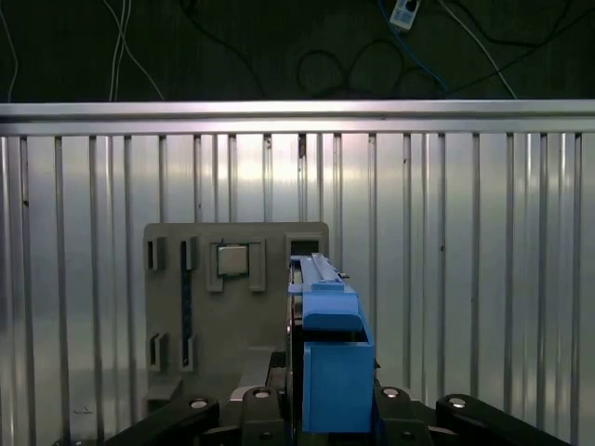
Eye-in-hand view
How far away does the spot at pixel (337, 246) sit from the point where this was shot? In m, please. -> About 0.426 m.
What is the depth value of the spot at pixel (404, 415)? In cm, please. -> Its depth is about 10.0 cm.
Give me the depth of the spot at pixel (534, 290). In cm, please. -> The spot at pixel (534, 290) sits about 42.8 cm away.
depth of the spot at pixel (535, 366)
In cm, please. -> Close to 42.9 cm.
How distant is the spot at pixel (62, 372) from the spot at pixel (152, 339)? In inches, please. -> Looks like 5.1 in.
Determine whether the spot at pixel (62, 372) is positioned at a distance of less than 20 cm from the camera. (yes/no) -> no
